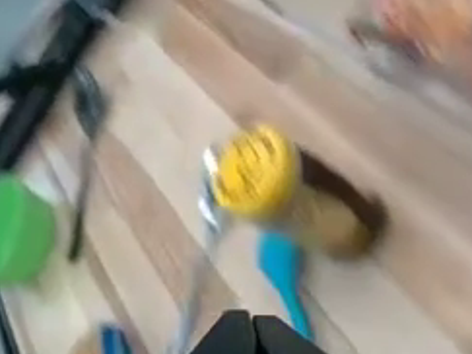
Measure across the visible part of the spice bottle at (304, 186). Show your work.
True span ≈ 4.5 cm
Edges: (275, 229), (322, 162)
Span in pixels = √((322 - 275)² + (229 - 162)²) = 82 px
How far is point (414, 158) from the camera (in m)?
0.383
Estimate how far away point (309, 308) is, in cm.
40.5
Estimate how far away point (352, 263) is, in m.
0.392
